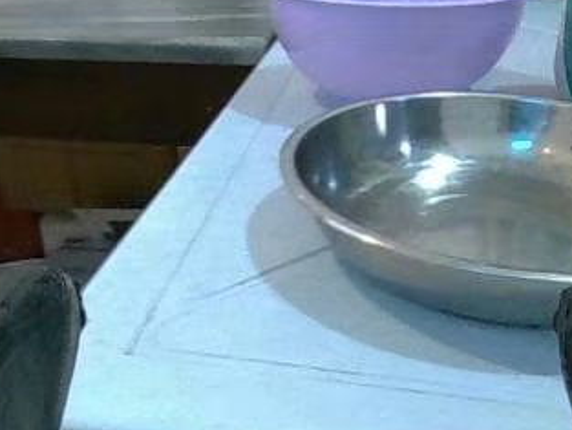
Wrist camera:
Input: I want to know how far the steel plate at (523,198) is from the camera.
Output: 29.5cm
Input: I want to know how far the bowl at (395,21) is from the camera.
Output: 35.2cm
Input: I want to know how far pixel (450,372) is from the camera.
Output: 20.7cm
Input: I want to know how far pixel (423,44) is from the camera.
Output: 35.9cm
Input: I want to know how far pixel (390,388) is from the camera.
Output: 20.0cm
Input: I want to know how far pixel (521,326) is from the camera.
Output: 22.6cm
